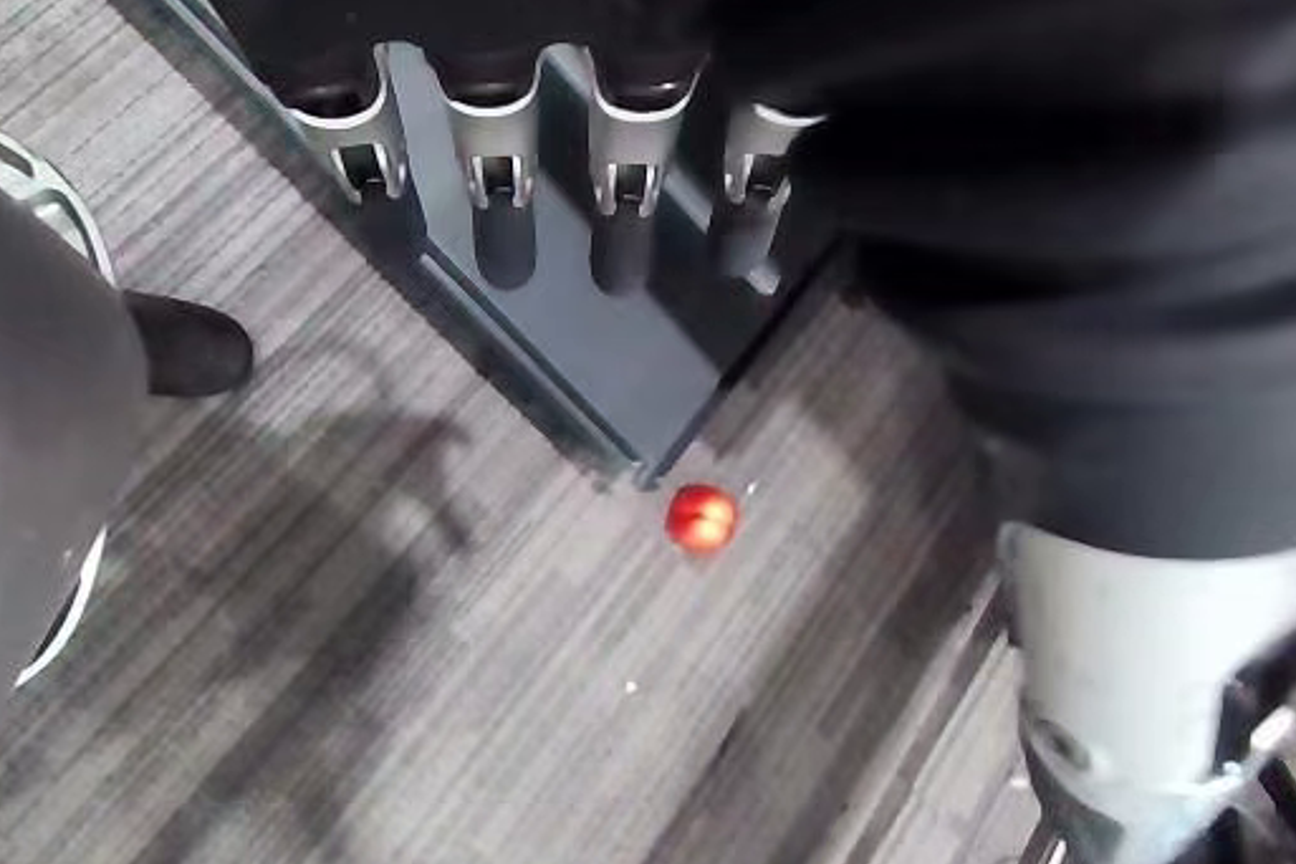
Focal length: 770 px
(1) Before the grasp: does the small red ball fit within a 3 centimeters grip aperture?
A. Yes
B. No
Solution: B.
(2) Tell me the distance from the camera to the small red ball.
A. 119 centimeters
B. 208 centimeters
C. 39 centimeters
D. 69 centimeters
Solution: D.
